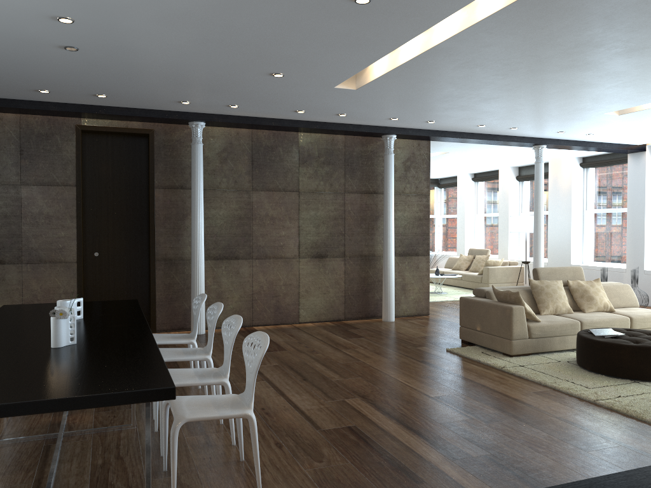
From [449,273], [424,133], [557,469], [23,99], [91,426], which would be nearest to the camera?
[557,469]

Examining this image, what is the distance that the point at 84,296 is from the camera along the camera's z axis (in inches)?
303

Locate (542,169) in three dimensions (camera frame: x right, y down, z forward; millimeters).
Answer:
(3776, -1288, 9805)

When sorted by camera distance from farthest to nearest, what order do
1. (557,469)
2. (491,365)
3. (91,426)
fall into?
(491,365) → (91,426) → (557,469)

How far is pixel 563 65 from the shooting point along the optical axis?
5.35 metres

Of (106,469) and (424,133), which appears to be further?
(424,133)

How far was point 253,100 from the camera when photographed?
682cm

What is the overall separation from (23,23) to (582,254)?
11473mm

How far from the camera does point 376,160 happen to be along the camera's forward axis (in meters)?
8.97

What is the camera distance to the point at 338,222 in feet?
28.8

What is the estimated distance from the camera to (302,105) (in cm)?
710

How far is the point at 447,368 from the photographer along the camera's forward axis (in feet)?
19.2

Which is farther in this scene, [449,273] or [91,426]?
[449,273]

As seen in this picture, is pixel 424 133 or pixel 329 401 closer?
pixel 329 401

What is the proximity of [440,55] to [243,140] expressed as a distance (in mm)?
3862

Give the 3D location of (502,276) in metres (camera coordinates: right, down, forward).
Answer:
(3.99, 0.74, 12.70)

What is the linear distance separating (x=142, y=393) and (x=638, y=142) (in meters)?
10.3

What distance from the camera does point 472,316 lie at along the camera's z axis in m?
6.90

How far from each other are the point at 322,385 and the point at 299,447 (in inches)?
58.3

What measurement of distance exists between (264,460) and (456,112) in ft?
17.9

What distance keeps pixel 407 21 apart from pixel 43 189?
5.31 metres

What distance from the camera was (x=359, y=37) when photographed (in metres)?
4.57

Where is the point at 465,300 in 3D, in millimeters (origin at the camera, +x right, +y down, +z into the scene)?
(1746, 701, 7022)
